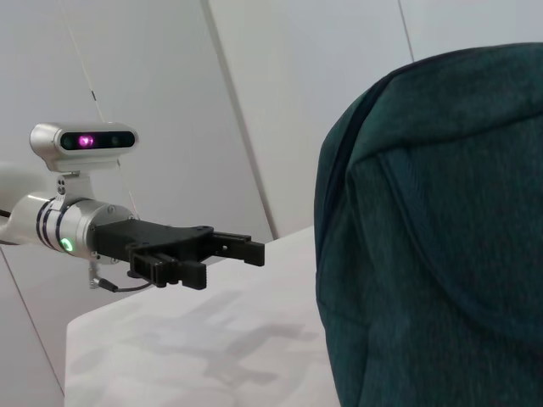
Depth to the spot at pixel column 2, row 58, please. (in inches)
~49.3 in
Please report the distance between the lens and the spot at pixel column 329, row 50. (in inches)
~34.3 in
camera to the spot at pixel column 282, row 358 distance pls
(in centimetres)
~44.9 cm
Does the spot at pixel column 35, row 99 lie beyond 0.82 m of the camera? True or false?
true
